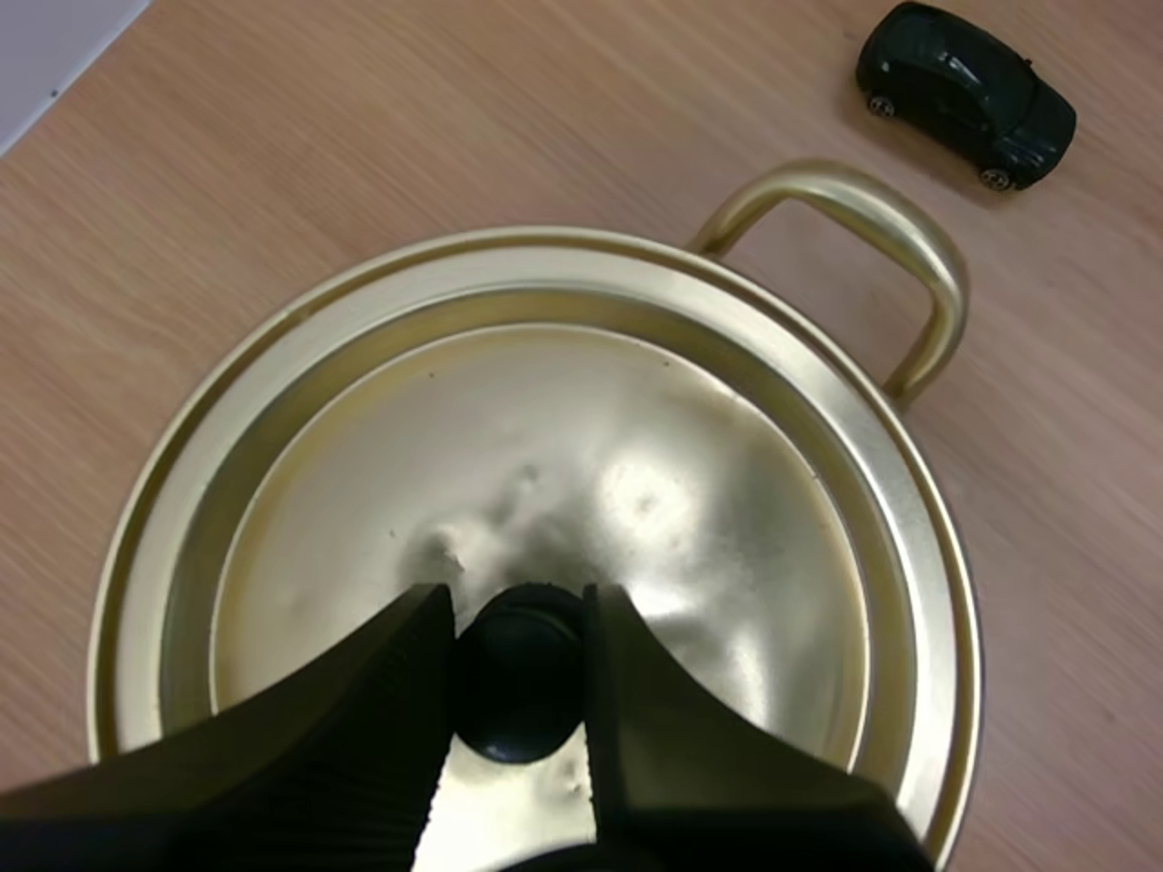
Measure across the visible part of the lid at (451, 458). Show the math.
Actual size ≈ 15.2 cm
Endpoints: (172, 424), (950, 520)
Size in the image = sqrt((950 - 172)^2 + (520 - 424)^2) = 784 px
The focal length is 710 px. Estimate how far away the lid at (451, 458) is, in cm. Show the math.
Depth = focal length * actual size / size in the image = 710 * 15.2 / 784 = 13.8 cm
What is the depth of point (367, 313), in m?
0.137
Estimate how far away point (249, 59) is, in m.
0.229
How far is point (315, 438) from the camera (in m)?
0.142
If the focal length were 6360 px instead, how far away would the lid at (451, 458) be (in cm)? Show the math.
Depth = focal length * actual size / size in the image = 6360 * 15.2 / 784 = 123.3 cm
